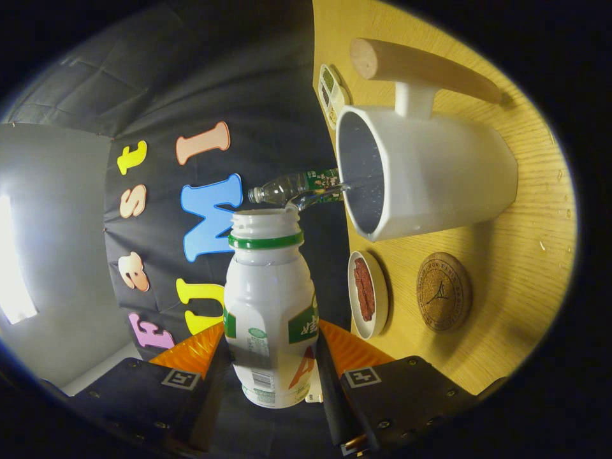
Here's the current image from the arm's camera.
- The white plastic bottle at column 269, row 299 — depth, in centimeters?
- 9.1 centimeters
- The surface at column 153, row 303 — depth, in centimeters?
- 72.8 centimeters
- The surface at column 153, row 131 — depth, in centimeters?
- 69.9 centimeters
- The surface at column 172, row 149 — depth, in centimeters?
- 71.9 centimeters
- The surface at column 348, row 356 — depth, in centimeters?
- 8.7 centimeters
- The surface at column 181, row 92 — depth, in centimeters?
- 63.6 centimeters
